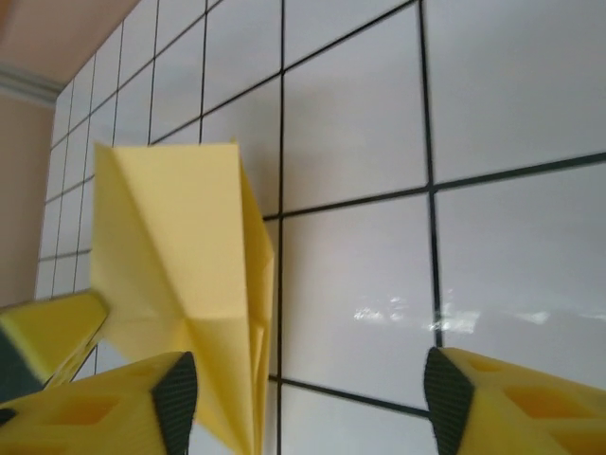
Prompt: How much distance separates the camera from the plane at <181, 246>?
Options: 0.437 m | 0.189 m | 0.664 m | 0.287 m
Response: 0.189 m

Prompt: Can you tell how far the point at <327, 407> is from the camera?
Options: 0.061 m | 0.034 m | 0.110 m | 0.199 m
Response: 0.199 m

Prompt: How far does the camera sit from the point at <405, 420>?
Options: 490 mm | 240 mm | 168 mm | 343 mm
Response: 168 mm

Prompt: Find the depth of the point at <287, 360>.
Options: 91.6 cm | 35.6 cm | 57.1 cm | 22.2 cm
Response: 22.2 cm

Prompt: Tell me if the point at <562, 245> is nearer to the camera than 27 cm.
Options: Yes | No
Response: Yes

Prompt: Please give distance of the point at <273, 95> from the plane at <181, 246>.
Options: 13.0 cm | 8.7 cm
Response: 13.0 cm

